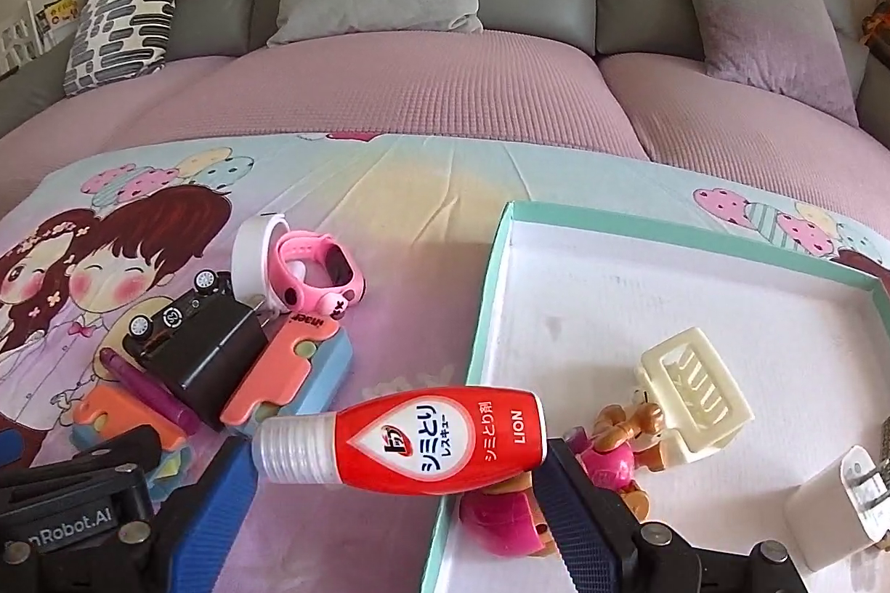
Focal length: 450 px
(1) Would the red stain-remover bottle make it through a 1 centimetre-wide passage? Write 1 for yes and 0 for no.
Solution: 0
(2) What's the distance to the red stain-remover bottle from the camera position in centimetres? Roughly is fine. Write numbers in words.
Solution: ten centimetres
